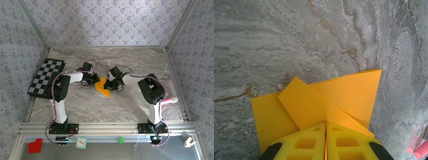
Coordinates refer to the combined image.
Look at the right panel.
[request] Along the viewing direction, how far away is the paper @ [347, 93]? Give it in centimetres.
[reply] 9.4 cm
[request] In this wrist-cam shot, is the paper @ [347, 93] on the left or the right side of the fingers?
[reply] right
